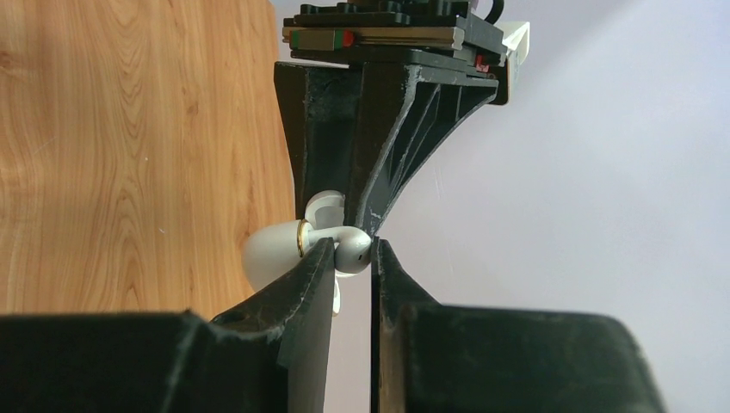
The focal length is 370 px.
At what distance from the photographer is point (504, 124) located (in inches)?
21.63

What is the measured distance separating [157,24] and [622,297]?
25.29 inches

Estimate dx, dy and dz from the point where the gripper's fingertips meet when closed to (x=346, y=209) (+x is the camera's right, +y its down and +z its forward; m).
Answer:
(0.000, -0.016, 0.005)

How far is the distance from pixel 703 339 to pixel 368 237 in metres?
0.56

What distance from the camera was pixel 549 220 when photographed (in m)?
0.52

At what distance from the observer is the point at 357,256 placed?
0.14 meters

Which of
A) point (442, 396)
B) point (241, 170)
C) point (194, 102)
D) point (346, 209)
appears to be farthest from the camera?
point (241, 170)

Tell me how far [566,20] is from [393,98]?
55.5 cm

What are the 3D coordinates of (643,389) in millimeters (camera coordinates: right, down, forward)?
(23, 15, 29)

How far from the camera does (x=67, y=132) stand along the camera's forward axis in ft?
0.84

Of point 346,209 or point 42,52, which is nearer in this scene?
point 346,209

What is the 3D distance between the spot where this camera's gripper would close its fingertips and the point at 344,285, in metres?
0.45

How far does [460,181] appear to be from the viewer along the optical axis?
55.7cm

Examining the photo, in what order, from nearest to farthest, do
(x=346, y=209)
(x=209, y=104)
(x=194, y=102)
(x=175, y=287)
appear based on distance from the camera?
(x=346, y=209)
(x=175, y=287)
(x=194, y=102)
(x=209, y=104)

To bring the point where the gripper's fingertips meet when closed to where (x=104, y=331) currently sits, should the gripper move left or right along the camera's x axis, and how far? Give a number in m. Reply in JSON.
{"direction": "left", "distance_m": 0.017}

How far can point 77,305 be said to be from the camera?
0.799 feet

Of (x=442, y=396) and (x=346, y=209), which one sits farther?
(x=346, y=209)

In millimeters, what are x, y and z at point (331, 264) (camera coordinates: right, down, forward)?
(-11, 22, 135)

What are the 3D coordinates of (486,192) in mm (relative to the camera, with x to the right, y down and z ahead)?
(186, -18, 546)

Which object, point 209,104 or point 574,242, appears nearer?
point 209,104

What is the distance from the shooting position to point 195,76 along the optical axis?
1.354 feet

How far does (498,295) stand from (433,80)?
46.1 cm

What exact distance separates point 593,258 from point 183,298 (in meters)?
0.51

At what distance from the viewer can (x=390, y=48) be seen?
0.419 ft

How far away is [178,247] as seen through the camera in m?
0.34

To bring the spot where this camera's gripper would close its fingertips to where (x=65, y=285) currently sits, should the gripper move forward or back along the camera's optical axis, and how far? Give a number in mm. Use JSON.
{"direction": "forward", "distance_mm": 90}
